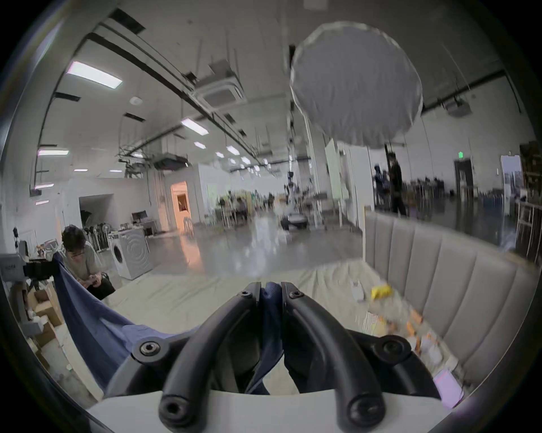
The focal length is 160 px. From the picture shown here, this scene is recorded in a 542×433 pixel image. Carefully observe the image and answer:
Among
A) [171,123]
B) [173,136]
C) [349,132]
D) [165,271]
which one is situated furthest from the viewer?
[173,136]

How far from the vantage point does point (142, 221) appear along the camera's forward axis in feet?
20.395

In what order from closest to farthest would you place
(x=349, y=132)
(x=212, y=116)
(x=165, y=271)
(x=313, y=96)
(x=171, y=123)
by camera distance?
(x=313, y=96)
(x=349, y=132)
(x=165, y=271)
(x=212, y=116)
(x=171, y=123)

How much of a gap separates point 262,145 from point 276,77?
4.234 metres

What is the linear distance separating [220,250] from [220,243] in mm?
637

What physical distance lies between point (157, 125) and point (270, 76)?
5.403 m

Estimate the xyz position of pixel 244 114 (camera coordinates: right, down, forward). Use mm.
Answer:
(-1293, -5004, 6704)

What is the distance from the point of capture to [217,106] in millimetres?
3055

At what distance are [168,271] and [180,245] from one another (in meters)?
2.063

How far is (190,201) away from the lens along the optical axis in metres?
7.097

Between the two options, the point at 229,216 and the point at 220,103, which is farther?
the point at 229,216

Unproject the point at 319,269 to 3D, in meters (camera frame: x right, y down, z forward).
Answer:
(0.337, 0.367, 1.043)

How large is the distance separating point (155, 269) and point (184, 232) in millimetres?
3872

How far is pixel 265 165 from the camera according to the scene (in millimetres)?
7929

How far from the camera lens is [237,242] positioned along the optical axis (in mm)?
3901

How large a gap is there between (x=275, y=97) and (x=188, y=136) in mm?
4772

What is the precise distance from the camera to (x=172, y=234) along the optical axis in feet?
19.802

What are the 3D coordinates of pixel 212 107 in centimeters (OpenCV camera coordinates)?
(-138.5, -257.1, 304.8)

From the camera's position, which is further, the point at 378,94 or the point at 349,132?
the point at 349,132

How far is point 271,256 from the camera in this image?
269.4 cm

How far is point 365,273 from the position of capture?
840 mm

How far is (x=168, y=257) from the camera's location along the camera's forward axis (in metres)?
3.231

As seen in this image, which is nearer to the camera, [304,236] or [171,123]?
[304,236]
